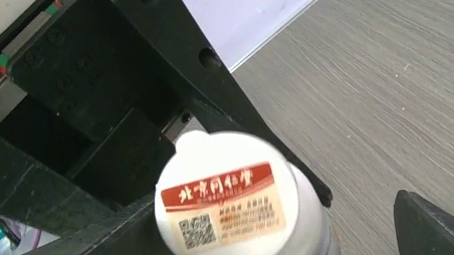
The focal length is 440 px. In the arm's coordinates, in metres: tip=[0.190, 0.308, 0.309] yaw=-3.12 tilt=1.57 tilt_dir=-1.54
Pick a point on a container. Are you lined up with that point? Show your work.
Container: at (244, 223)
Spot straight below the gripper: (326, 245)
Gap right in the image: about 0.003 m
Gap up in the image: about -0.025 m, after correcting for the viewing angle (in raw pixels, the point is above the landing spot)
Image right, in the arm's axes = (cos(yaw), sin(yaw)) = (cos(-3.12), sin(-3.12)) = (-1.000, -0.022)
Image up, in the arm's axes = (-sin(yaw), cos(yaw)) = (0.022, -1.000)
Move = gap right * image right + gap up * image up = 0.003 * (-1.000, -0.022) + (-0.025) * (0.022, -1.000) = (-0.004, 0.025) m
New position = tip + move = (0.190, 0.308) + (-0.004, 0.025) = (0.186, 0.333) m
Distance to move = sqrt((-0.004)^2 + 0.025^2) = 0.025 m
Lined up (within 0.02 m)? 0.025 >= 0.02, so no
